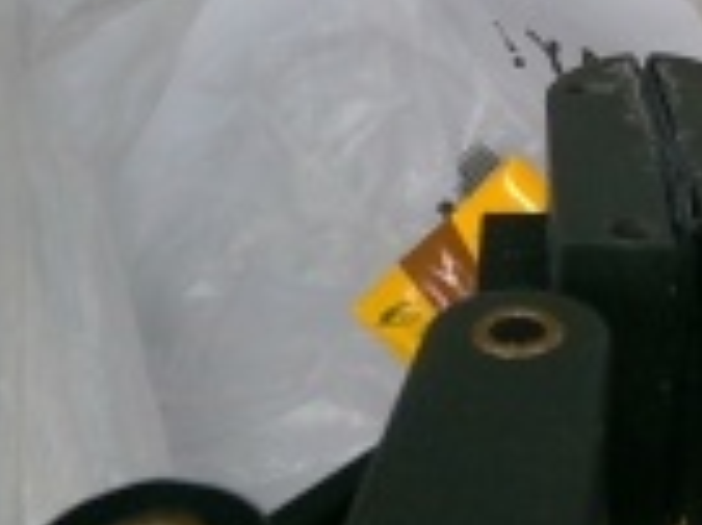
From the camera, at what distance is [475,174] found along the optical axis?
1.038 ft

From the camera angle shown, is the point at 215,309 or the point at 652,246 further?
the point at 215,309

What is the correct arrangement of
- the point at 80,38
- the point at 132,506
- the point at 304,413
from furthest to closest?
1. the point at 80,38
2. the point at 304,413
3. the point at 132,506

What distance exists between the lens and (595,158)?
0.089 metres

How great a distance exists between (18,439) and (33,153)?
87 millimetres

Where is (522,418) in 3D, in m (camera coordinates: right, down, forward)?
(0.010, 0.009, 0.065)

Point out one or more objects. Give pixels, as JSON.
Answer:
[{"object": "yellow packet", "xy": [418, 298]}]

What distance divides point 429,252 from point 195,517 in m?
0.140

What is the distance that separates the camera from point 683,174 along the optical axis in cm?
8.8

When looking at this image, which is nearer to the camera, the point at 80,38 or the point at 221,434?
the point at 221,434

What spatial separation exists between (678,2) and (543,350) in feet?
0.875

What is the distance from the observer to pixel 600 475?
0.063 meters

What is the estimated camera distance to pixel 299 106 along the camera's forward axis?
34.7 centimetres

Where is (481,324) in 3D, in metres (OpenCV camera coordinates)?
(0.009, 0.004, 0.074)

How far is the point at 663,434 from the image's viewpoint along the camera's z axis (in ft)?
0.262

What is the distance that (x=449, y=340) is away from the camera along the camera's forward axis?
2.87 inches

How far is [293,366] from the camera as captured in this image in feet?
1.055
